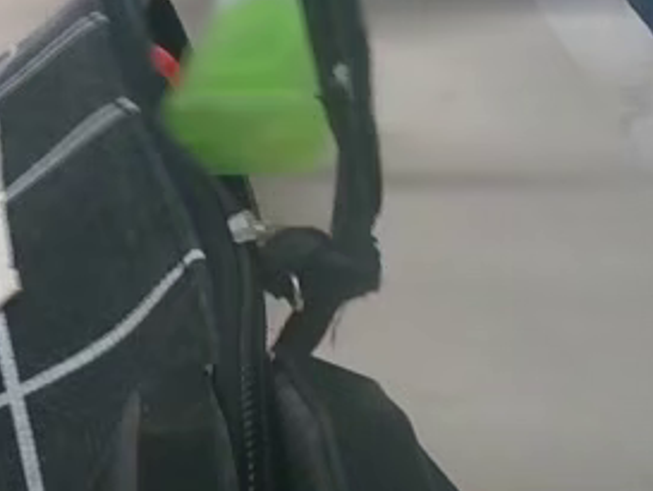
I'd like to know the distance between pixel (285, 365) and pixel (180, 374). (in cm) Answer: 1.0 centimeters
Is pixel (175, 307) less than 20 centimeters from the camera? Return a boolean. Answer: true
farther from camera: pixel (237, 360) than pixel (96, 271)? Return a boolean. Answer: false
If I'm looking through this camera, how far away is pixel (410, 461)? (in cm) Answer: 7.4 centimeters
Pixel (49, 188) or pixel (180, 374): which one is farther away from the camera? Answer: pixel (49, 188)
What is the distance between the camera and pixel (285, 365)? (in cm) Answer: 8.7 centimeters
